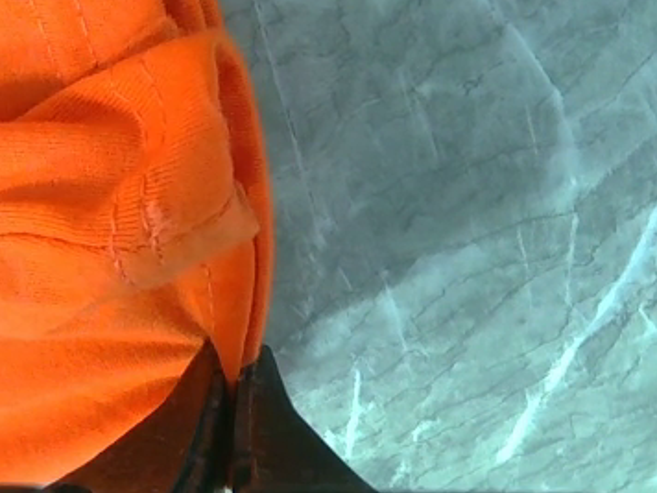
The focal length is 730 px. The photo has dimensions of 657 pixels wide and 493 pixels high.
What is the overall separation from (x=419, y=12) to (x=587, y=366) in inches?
3.91

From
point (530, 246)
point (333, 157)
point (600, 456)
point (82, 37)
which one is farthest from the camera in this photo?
point (600, 456)

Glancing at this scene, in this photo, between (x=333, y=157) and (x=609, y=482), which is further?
(x=609, y=482)

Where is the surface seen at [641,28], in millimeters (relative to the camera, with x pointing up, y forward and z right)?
(35, 121, 50)

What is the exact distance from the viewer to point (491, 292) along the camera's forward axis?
0.503 ft

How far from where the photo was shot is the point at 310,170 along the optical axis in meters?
0.13

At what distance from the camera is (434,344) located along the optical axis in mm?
161

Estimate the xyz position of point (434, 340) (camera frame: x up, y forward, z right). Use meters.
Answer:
(-0.021, 0.160, 0.023)

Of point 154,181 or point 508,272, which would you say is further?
point 508,272

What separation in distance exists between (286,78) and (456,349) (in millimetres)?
76

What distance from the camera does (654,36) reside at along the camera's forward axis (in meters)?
0.12

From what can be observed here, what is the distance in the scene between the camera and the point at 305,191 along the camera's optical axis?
0.13m

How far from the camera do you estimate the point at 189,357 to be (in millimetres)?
143

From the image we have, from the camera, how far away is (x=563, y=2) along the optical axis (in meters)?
0.12

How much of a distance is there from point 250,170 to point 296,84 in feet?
0.05

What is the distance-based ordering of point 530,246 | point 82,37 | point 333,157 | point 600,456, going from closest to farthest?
1. point 82,37
2. point 333,157
3. point 530,246
4. point 600,456

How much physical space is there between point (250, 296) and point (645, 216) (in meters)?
0.08

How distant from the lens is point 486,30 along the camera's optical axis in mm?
117

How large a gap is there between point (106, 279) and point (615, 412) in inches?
5.19

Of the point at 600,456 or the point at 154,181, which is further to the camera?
the point at 600,456

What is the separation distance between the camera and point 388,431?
17.7 cm

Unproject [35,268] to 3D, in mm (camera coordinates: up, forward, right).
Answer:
(-4, 123, -52)

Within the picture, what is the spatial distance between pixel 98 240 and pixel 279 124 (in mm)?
36
